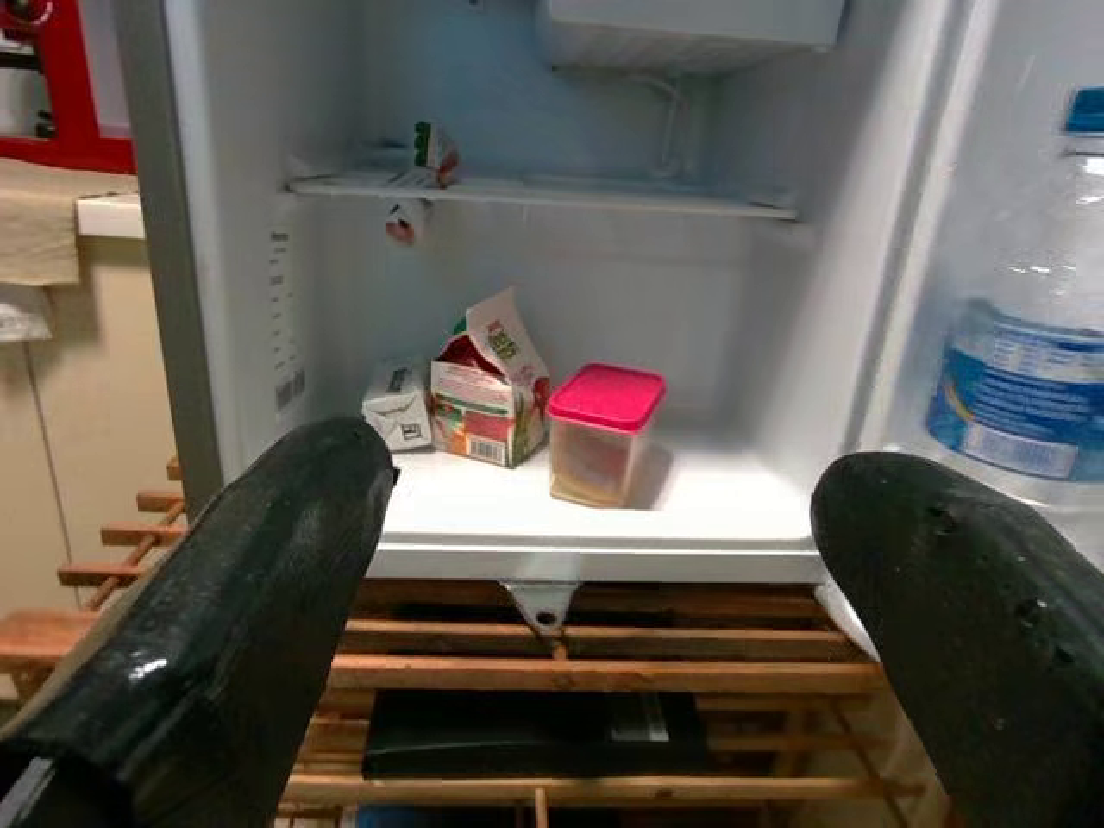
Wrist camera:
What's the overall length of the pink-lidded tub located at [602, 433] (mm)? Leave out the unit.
101

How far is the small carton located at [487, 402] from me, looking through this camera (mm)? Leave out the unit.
479

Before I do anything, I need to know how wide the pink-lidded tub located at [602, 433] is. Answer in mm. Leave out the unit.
65

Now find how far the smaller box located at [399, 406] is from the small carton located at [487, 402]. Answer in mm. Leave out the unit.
63

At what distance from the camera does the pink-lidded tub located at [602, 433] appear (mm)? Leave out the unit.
437

